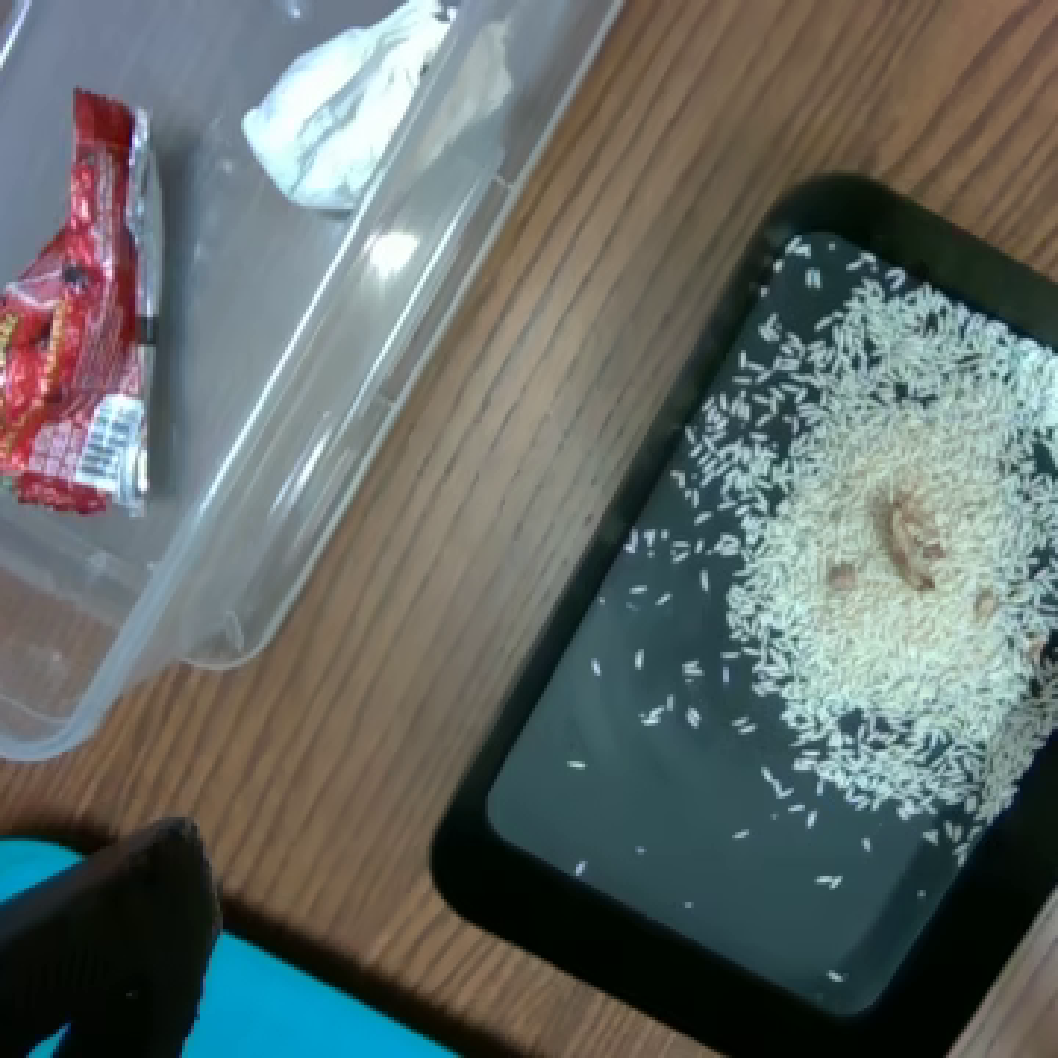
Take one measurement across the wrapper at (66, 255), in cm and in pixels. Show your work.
Actual span ~ 13.2 cm
Edges: (17, 502), (98, 96)
Span in pixels = sqrt((98 - 17)**2 + (502 - 96)**2) = 414 px
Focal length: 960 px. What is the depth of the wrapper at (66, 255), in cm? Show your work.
Distance from the camera = focal length * actual span / span in pixels = 960 * 13.2 / 414 = 30.6 cm
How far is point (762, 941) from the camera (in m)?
0.357
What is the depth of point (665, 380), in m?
0.333
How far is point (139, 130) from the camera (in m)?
0.298
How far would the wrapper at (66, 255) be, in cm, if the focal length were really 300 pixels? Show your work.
Distance from the camera = focal length * actual span / span in pixels = 300 * 13.2 / 414 = 9.6 cm
